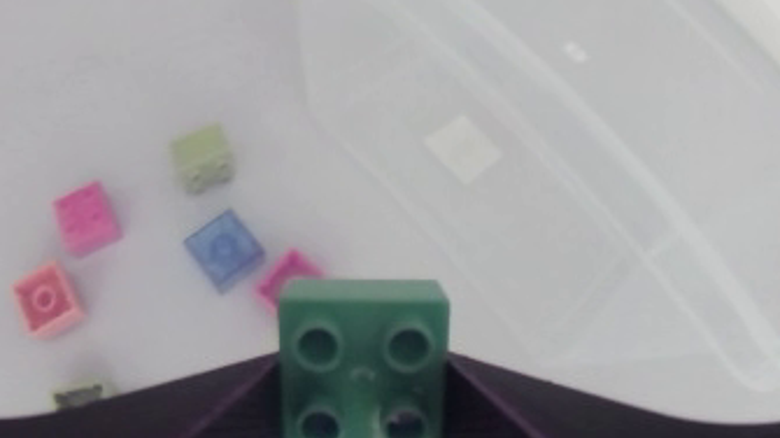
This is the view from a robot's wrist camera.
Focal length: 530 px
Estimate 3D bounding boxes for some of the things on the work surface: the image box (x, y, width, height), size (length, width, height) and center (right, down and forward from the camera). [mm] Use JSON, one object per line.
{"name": "pink toy block", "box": [14, 261, 70, 77], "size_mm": [37, 35, 21], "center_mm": [-184, 47, 244]}
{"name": "pink toy block", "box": [54, 182, 67, 74], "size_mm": [34, 33, 22], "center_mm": [-169, 2, 266]}
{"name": "olive green toy block", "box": [170, 123, 65, 70], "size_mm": [32, 26, 31], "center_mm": [-106, -31, 288]}

